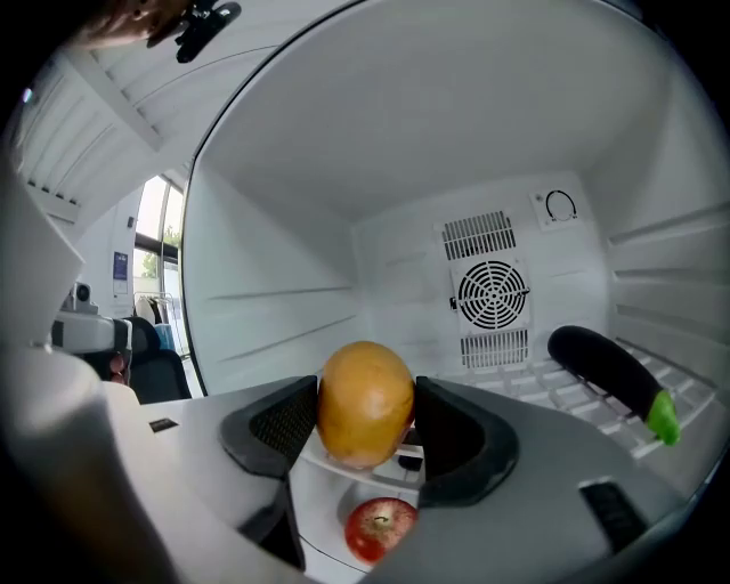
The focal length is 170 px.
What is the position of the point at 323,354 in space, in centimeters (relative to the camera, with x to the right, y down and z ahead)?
(-4.4, 6.6, 17.2)

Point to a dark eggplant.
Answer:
(611, 375)

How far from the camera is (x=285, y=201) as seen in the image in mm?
148

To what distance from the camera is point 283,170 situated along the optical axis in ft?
0.375

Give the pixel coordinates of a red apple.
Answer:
(380, 529)

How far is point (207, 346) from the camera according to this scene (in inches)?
3.15

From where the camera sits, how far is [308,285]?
16.8 centimetres

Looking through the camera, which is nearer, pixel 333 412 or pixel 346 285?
pixel 333 412

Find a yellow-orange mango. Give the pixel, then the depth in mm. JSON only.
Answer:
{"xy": [363, 400], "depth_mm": 74}

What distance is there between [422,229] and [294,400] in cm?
22.1

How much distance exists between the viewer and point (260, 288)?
4.77 inches

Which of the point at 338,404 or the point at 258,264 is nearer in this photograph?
the point at 338,404

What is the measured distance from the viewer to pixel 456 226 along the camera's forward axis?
19.3 centimetres

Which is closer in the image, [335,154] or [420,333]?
[335,154]

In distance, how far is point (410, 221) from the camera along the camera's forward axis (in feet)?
0.711

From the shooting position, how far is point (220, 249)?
0.096 meters

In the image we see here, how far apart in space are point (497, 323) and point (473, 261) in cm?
7.9

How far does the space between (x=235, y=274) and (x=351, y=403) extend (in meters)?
0.111

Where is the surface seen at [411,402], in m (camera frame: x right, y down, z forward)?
(0.025, 0.060, 0.082)

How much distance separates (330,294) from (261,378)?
0.113 metres

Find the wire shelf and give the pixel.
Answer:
(559,394)
